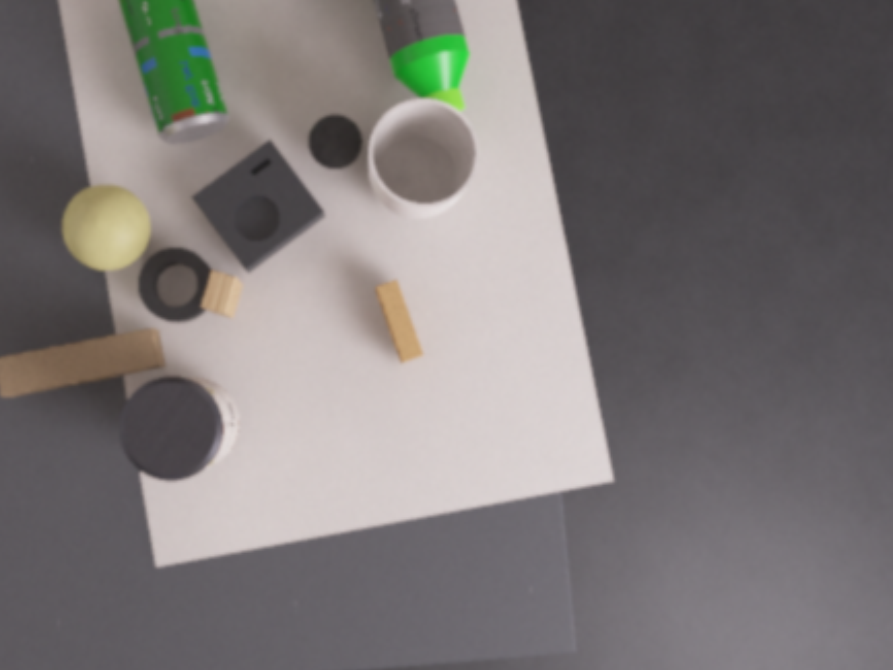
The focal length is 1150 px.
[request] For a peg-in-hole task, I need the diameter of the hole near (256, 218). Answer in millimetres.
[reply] 33 millimeters
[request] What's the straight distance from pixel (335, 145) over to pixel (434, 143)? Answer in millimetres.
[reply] 81 millimeters
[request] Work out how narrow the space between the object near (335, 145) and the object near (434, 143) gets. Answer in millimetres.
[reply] 9 millimeters
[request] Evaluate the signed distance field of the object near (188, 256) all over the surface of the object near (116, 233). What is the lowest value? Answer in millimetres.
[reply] 6 millimeters
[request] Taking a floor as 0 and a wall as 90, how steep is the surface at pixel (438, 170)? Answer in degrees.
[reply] 0°
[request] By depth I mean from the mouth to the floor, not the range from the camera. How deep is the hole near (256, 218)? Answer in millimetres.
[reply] 7 millimeters
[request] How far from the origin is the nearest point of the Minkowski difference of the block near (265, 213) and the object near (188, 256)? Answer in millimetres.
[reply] 20 millimeters
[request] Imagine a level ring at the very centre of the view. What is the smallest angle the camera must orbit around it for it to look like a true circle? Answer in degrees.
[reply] 6°
